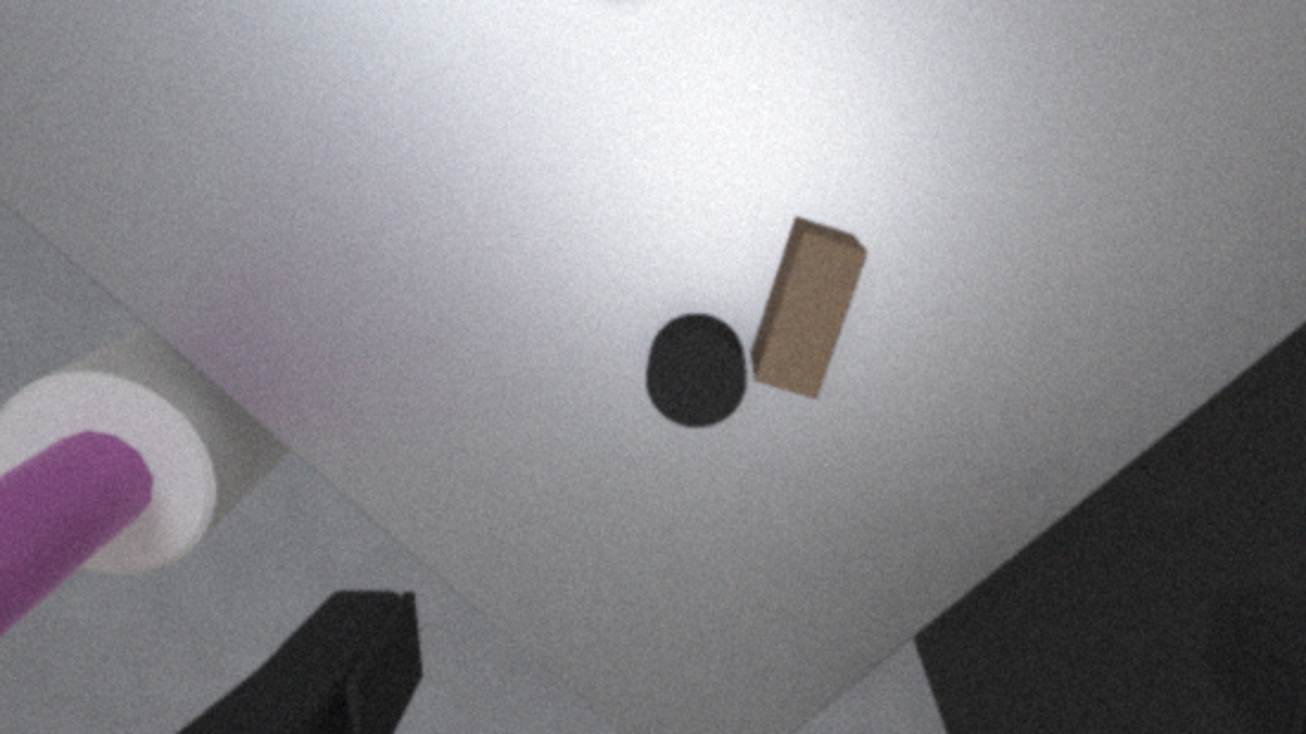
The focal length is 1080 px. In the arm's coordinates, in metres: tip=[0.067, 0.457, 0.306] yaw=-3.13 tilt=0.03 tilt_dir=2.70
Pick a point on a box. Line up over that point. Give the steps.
Box: pixel (806, 307)
Where the gripper would land: (736, 214)
Error right in the image ≈ 0.025 m
Error up in the image ≈ -0.028 m
Image right, in the arm's axes = (cos(yaw), sin(yaw)) = (cos(-3.13), sin(-3.13)) = (-1.000, -0.012)
Image up, in the arm's axes = (-sin(yaw), cos(yaw)) = (0.012, -1.000)
Move = error right × image right + error up × image up = 0.025 × (-1.000, -0.012) + (-0.028) × (0.012, -1.000) = (-0.025, 0.028) m
Goal = tip + move = (0.067, 0.457) + (-0.025, 0.028) = (0.042, 0.485) m
Length of the move = √((-0.025)² + 0.028²) = 0.038 m
Lined up already (within 0.02 m)? 0.038 ≥ 0.02, so no
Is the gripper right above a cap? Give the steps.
Cap: pixel (696, 371)
Where the gripper would land: (736, 214)
Error right in the image ≈ -0.017 m
Error up in the image ≈ -0.058 m
Image right, in the arm's axes = (cos(yaw), sin(yaw)) = (cos(-3.13), sin(-3.13)) = (-1.000, -0.012)
Image up, in the arm's axes = (-sin(yaw), cos(yaw)) = (0.012, -1.000)
Move = error right × image right + error up × image up = -0.017 × (-1.000, -0.012) + (-0.058) × (0.012, -1.000) = (0.016, 0.058) m
Goal = tip + move = (0.067, 0.457) + (0.016, 0.058) = (0.083, 0.515) m
Length of the move = √(0.016² + 0.058²) = 0.060 m
Lined up (within 0.02 m)? 0.060 ≥ 0.02, so no
